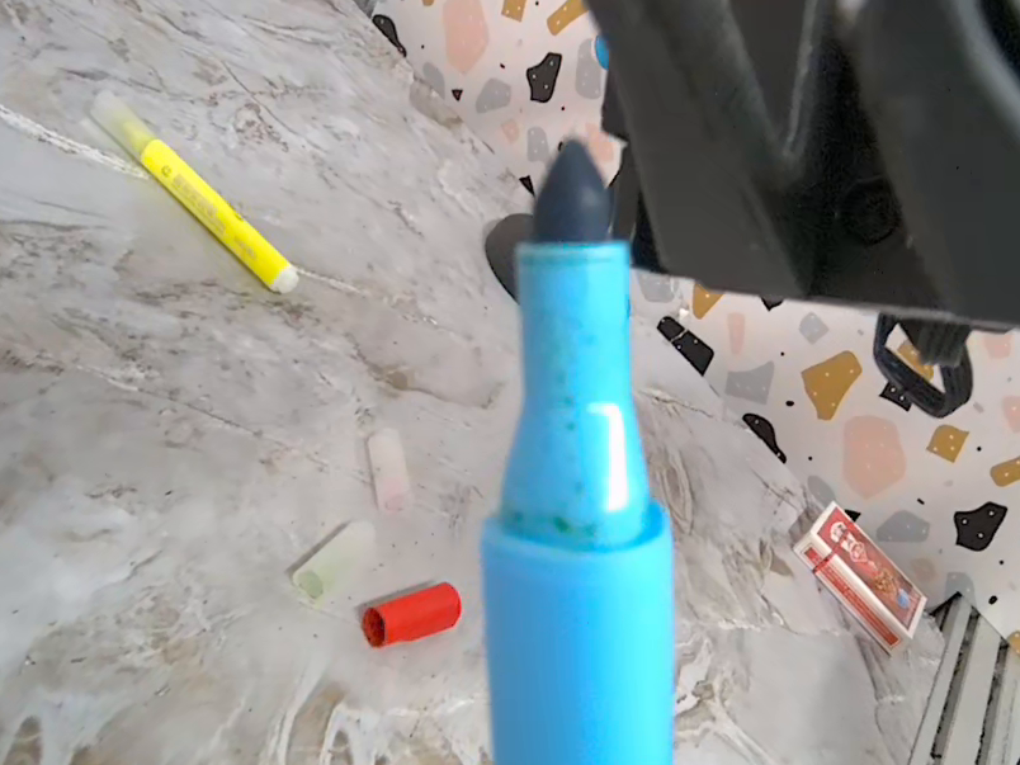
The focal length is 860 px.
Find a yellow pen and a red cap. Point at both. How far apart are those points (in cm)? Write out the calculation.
Yellow pen: at (116, 118), depth ≈ 45.1 cm
Red cap: at (411, 615), depth ≈ 33.8 cm
Difference in the image plane ≈ 28.6 cm
Depth difference = 45.1 - 33.8 = 11.3 cm
Straight-line distance = √(difference in the image plane² + depth difference²) = √(28.6² + 11.3²) = 30.8 cm
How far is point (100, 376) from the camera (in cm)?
34.2
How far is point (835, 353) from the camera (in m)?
0.678
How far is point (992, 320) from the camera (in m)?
0.091
